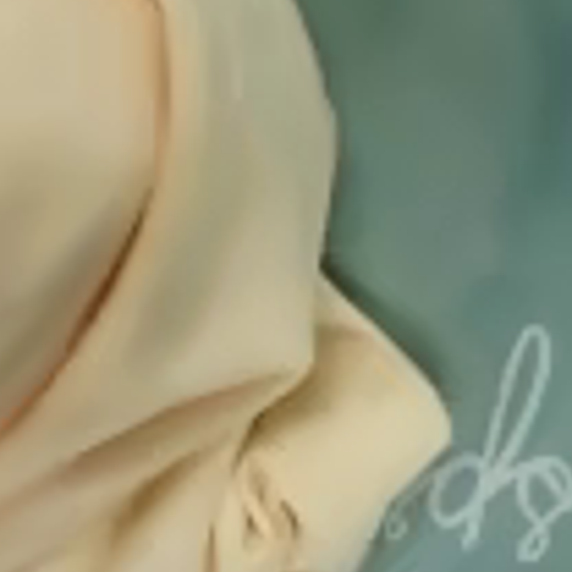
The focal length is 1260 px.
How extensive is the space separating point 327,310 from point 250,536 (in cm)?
4.2

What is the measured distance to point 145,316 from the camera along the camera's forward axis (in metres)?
0.191

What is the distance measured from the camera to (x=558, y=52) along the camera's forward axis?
0.205 m

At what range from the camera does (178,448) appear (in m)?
0.211

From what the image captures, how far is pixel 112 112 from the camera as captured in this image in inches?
7.15

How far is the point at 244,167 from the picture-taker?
0.644 feet

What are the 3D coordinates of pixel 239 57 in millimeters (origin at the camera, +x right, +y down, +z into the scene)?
(-7, -34, 194)

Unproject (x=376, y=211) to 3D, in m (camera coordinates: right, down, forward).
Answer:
(0.016, -0.013, 0.228)

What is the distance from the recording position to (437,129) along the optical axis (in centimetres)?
21.9

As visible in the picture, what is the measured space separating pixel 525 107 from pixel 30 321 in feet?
0.286

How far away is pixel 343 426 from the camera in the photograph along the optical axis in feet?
0.719

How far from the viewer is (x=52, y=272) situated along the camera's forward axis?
0.182 m

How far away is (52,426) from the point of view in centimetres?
19.7

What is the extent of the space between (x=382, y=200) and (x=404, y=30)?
29mm

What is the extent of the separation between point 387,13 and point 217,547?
0.096 m

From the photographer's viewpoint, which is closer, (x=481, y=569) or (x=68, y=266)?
(x=68, y=266)

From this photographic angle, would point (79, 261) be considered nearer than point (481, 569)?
Yes

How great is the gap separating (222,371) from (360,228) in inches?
1.75

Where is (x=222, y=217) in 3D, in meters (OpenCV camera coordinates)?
(-0.010, -0.010, 0.195)

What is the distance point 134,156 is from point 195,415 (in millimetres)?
48
